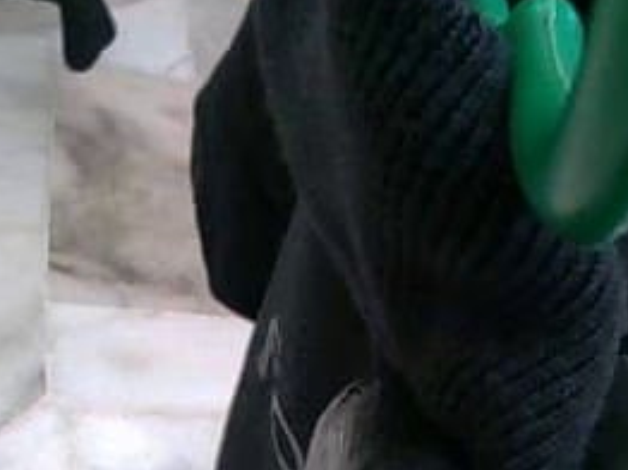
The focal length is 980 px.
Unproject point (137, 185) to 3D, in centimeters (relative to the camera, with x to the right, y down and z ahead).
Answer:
(-19.9, -5.3, 116.5)

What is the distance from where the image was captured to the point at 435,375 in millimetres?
66

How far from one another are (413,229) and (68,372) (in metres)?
0.99

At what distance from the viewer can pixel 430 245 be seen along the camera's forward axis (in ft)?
0.21

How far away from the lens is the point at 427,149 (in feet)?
0.20

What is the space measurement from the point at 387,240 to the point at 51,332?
1015 mm

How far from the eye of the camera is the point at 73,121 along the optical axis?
121.6cm

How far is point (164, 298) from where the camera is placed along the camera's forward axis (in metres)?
1.07

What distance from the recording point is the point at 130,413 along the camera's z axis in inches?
38.99

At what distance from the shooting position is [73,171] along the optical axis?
45.98 inches

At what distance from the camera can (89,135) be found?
1.20 m

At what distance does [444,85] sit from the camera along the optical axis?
0.06 m

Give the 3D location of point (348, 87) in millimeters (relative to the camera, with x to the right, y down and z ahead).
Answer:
(2, -9, 65)

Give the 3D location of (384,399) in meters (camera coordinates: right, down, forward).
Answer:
(0.005, 0.012, 0.070)
